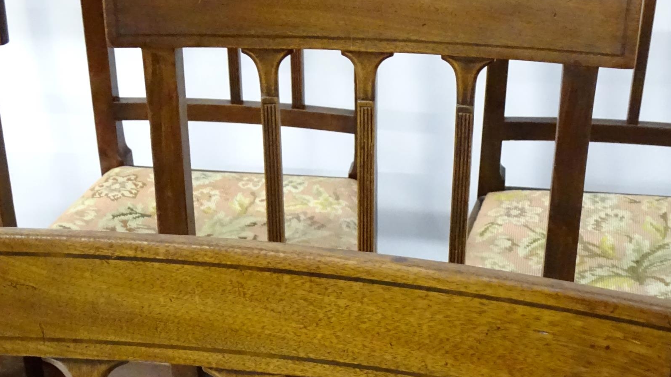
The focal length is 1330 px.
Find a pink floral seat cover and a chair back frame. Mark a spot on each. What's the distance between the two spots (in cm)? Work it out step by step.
Pink floral seat cover: pixel (661, 266), depth ~ 145.1 cm
Chair back frame: pixel (365, 42), depth ~ 118.6 cm
Difference across the image ~ 37.7 cm
Depth difference = 145.1 - 118.6 = 26.5 cm
Distance = sqrt(difference across the image**2 + depth difference**2) = sqrt(37.7**2 + 26.5**2) = 46.1 cm
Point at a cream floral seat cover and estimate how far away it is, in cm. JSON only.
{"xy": [222, 207], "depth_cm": 153.6}
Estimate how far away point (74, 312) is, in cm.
84.6
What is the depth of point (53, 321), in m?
0.849
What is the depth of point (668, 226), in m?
1.513
